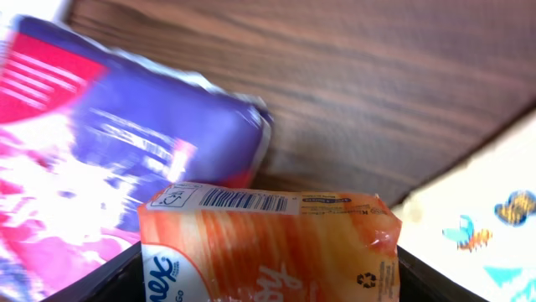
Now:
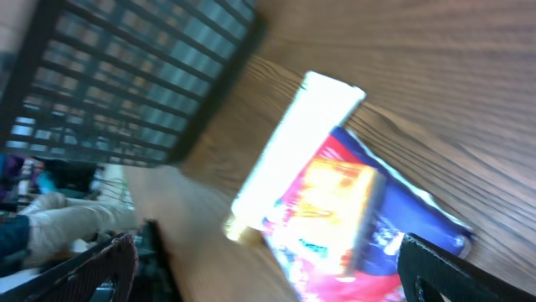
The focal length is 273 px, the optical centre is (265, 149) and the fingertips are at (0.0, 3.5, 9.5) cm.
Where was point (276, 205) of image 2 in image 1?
out of view
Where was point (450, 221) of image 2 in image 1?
[242, 103]
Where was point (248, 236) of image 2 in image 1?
out of view
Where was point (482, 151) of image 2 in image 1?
[250, 15]
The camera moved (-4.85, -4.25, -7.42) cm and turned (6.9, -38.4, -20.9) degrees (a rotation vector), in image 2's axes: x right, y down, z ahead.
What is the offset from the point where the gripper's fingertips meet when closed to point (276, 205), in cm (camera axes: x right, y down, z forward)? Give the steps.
In image 1: out of view, so can't triangulate
Estimated depth: about 25.9 cm
Right of the camera = (x - centre x) * depth / focal length = (276 - 265) * 25.9 / 273 = 1.0 cm
Down from the camera = (y - centre y) * depth / focal length = (205 - 149) * 25.9 / 273 = 5.3 cm
Offset = (right, down, depth) - fingertips = (1.0, 5.3, 25.9) - (0.0, 3.5, 9.5) = (1.0, 1.8, 16.4) cm
If I closed now, would that point be between the fingertips? no
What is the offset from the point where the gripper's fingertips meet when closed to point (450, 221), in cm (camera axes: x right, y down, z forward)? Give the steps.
In image 1: (242, 103)
Lens distortion: small
With the camera's turn undone = (242, 103) rotated by (-6.9, 38.4, 20.9) degrees = (457, 163)
Disparity in y = 163 - 221 = -58 px
Pixels from centre = 163 - 149 = 14 px
Depth = (focal length * move down - pixels from centre * move ahead) / disparity = (273 * (-4.25) - 14 * (-7.42)) / (-58) = (-1160.25 - (-103.88)) / (-58) = -1056.37 / (-58) = 18.2 cm
Right of the camera = (x - centre x) * depth / focal length = (450 - 265) * 18.2 / 273 = 12.3 cm
Down from the camera = (y - centre y) * depth / focal length = (221 - 149) * 18.2 / 273 = 4.8 cm
Offset = (right, down, depth) - fingertips = (12.3, 4.8, 18.2) - (0.0, 3.5, 9.5) = (12.3, 1.3, 8.7) cm
If I closed now, would that point be between the fingertips? no
